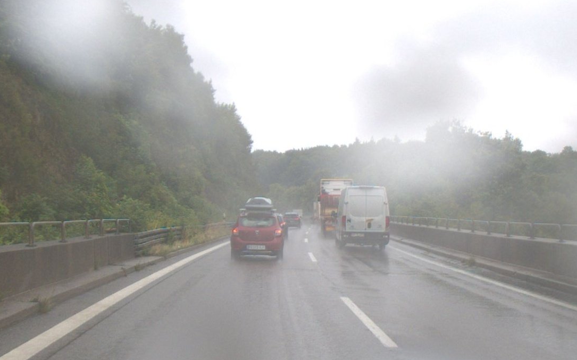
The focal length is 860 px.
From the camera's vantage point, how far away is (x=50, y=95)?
40.8m

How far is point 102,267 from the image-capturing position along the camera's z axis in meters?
20.4

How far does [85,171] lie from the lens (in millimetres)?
38844

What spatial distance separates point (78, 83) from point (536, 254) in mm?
34106

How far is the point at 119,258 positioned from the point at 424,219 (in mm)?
42982

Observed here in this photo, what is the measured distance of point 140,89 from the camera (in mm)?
61875

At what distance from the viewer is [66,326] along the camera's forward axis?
36.6 ft

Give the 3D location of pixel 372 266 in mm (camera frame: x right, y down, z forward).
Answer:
(3349, 3286, 34159)

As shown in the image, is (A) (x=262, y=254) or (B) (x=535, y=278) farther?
(A) (x=262, y=254)

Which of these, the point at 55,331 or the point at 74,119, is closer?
the point at 55,331

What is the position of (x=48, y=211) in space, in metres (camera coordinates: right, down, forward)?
(-9.09, 1.14, 32.29)

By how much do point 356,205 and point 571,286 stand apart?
56.6ft

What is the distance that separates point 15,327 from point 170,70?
70672mm

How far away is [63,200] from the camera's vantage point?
33.3m

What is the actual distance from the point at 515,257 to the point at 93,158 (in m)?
25.0

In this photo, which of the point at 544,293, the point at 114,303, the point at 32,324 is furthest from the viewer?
the point at 544,293

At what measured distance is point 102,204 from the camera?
36.8m

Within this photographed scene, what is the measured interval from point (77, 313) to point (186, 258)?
48.7ft

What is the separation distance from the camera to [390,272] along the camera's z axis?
112ft

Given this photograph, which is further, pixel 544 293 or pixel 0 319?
pixel 544 293

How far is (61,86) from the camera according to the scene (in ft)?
142

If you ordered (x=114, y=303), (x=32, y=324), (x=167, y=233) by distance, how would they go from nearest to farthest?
(x=32, y=324), (x=114, y=303), (x=167, y=233)

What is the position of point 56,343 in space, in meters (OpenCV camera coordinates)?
(-2.64, 1.78, 9.69)
